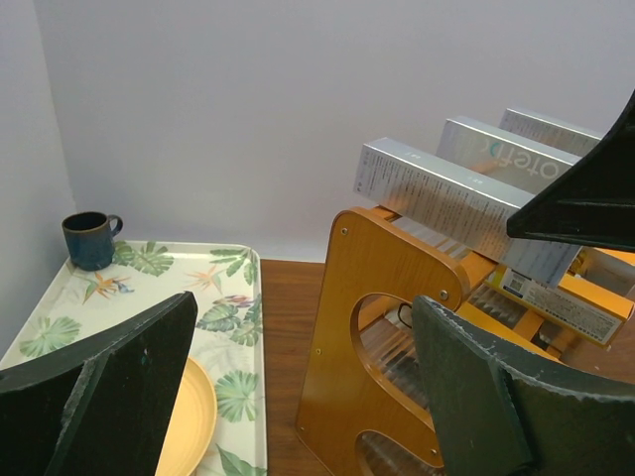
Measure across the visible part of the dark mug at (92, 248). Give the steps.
True span ≈ 9.4 cm
Edges: (92, 211), (92, 270)
Apparent span = 270 − 211 = 59 px
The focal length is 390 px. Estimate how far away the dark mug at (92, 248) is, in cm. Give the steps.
Depth = focal length × true span ÷ apparent span = 390 × 9.4 ÷ 59 = 62.1 cm
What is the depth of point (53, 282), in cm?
56.6
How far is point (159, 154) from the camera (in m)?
0.637
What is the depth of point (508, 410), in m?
0.076
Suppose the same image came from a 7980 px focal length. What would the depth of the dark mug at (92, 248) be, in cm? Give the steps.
Depth = focal length × true span ÷ apparent span = 7980 × 9.4 ÷ 59 = 1271.4 cm
